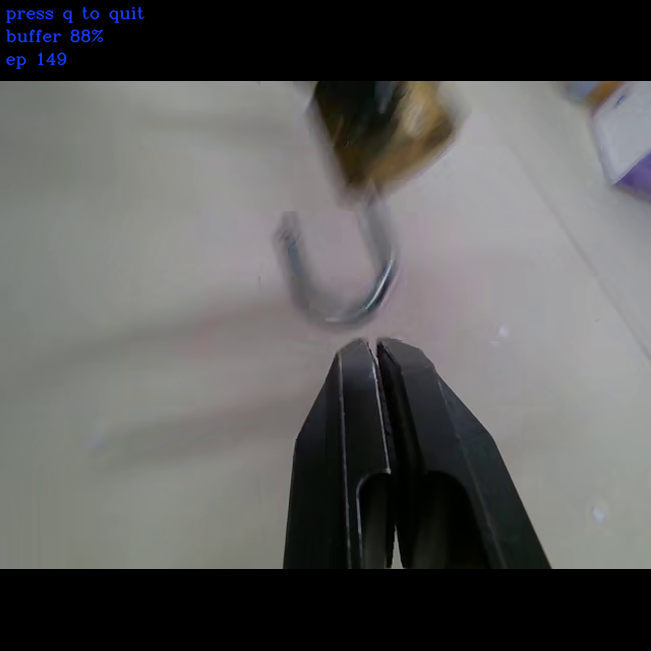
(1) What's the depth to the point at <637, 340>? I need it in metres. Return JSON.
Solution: {"estimate_m": 0.228}
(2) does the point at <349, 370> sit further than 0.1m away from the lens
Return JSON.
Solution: {"estimate": false}
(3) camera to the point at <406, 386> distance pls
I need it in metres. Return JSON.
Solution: {"estimate_m": 0.070}
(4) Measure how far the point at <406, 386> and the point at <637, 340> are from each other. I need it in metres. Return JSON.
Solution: {"estimate_m": 0.230}
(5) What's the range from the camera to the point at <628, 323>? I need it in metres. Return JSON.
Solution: {"estimate_m": 0.231}
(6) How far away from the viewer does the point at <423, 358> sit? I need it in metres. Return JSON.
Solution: {"estimate_m": 0.079}
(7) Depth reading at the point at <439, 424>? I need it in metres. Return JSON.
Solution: {"estimate_m": 0.064}
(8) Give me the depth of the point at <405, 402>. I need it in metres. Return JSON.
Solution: {"estimate_m": 0.068}
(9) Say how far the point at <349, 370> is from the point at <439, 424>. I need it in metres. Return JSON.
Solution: {"estimate_m": 0.021}
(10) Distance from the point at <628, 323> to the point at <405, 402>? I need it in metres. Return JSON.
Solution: {"estimate_m": 0.233}
